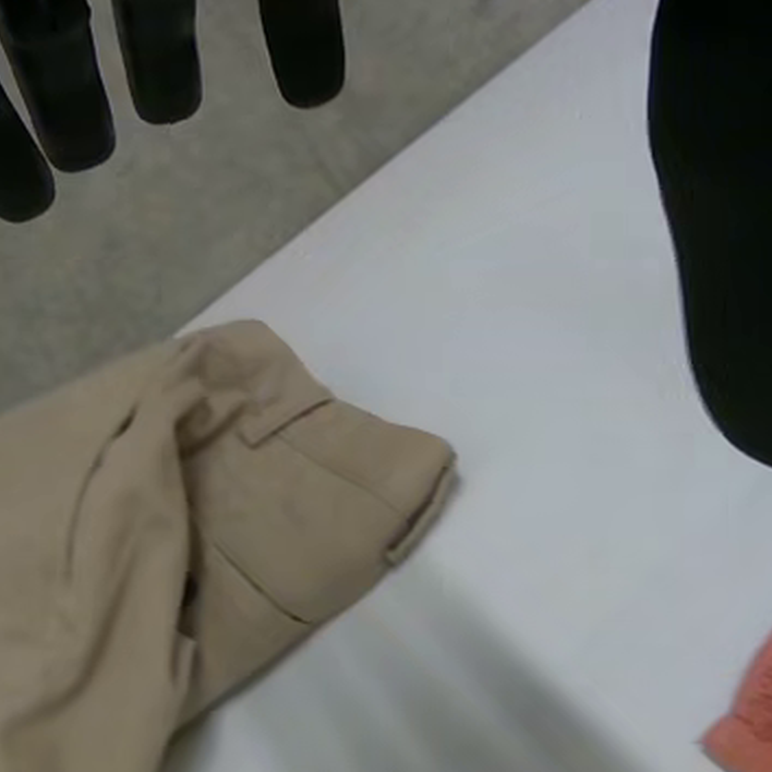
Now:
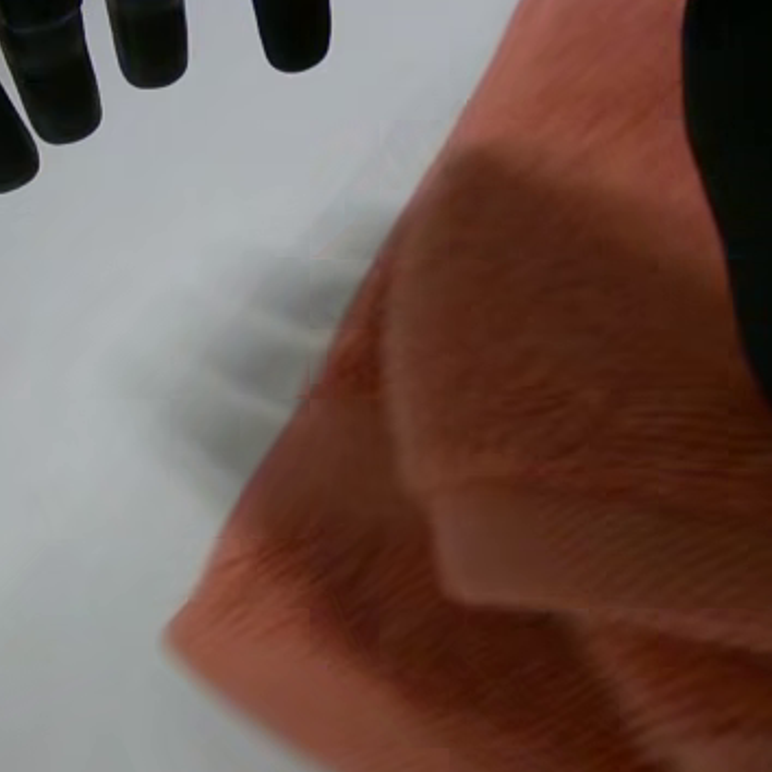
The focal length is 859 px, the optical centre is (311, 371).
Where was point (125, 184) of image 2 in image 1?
[616, 322]
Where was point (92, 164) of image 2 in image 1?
[568, 299]
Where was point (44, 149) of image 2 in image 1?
[502, 276]
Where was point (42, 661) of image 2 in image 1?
[643, 689]
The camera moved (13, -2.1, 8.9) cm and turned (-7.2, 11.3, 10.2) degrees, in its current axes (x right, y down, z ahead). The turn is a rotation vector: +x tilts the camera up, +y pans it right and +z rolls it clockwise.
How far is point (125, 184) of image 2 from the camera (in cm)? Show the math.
Match in image 1: (616, 322)
Lens distortion: small
Without the rotation = (616, 322) rotated by (7.2, -11.3, -10.2) degrees = (418, 180)
Disparity in x = 418 − 125 = 293 px
Pixels from centre = 418 − 311 = 107 px
Depth = (focal length × move right − pixels from centre × move ahead) ÷ disparity = (859 × 13 − 107 × 8.9) ÷ 293 = (11167 − 952.3) ÷ 293 = 10214.7 ÷ 293 = 34.9 cm
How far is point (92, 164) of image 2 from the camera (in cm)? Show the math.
Match in image 1: (568, 299)
Lens distortion: small
Without the rotation = (568, 299) rotated by (7.2, -11.3, -10.2) degrees = (370, 164)
Disparity in x = 370 − 92 = 278 px
Pixels from centre = 370 − 311 = 59 px
Depth = (focal length × move right − pixels from centre × move ahead) ÷ disparity = (859 × 13 − 59 × 8.9) ÷ 278 = (11167 − 525.1) ÷ 278 = 10641.9 ÷ 278 = 38.3 cm
